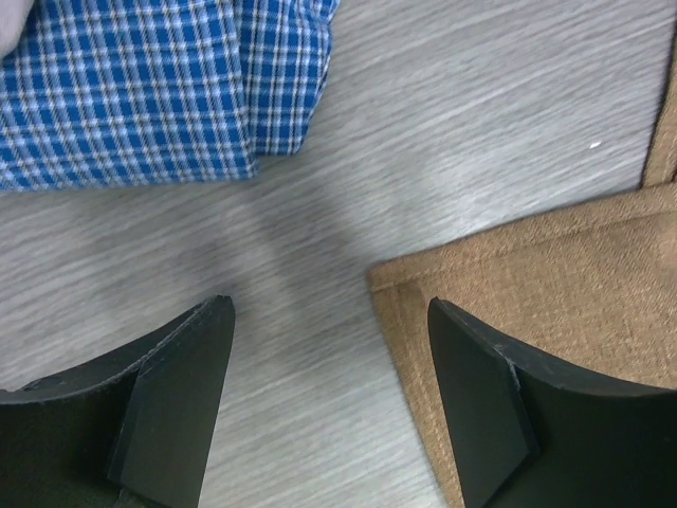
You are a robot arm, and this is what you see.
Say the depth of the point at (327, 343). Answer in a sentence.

The distance from the camera to the point at (327, 343) is 158mm.

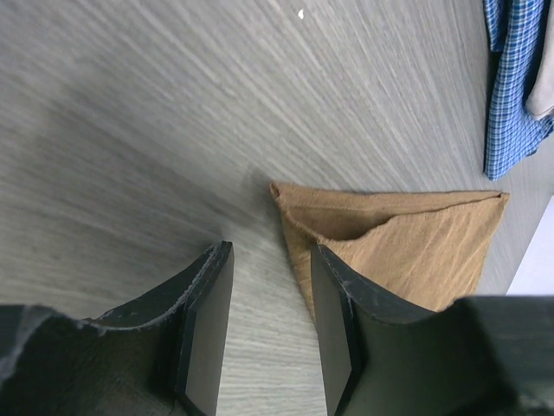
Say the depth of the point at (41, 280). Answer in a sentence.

The distance from the camera to the point at (41, 280) is 106mm.

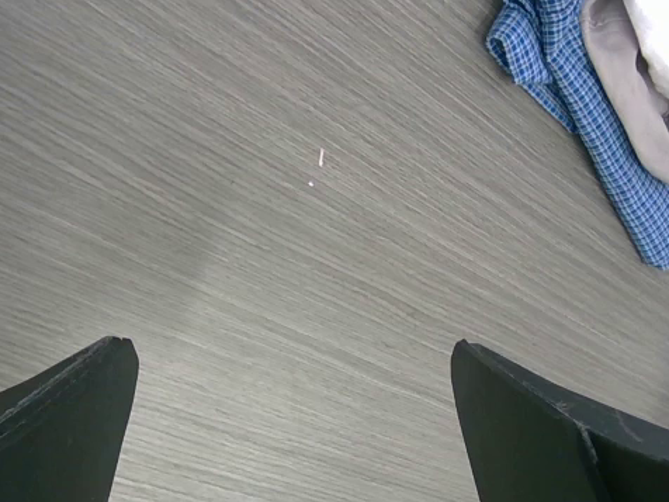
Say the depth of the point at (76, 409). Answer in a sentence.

The distance from the camera to the point at (76, 409) is 105mm.

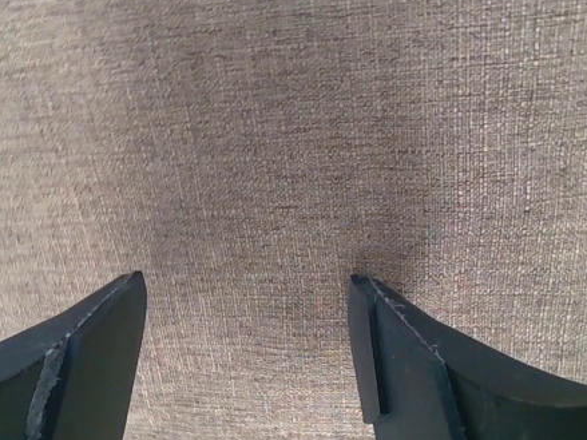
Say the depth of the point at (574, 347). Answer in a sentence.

The distance from the camera to the point at (574, 347) is 154mm.

